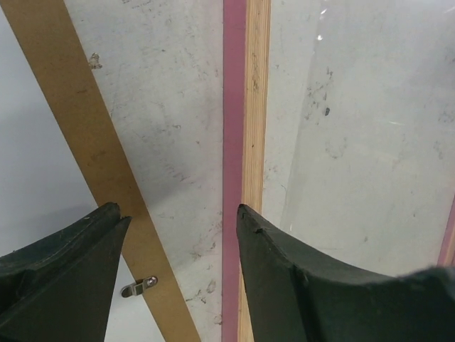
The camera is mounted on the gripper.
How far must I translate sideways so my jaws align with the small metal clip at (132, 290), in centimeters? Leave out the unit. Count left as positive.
+2.8
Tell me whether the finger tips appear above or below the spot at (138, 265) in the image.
above
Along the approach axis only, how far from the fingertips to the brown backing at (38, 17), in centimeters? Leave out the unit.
4.8
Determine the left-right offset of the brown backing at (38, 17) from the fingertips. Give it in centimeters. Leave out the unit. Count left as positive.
+5.8
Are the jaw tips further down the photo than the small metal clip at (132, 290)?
no
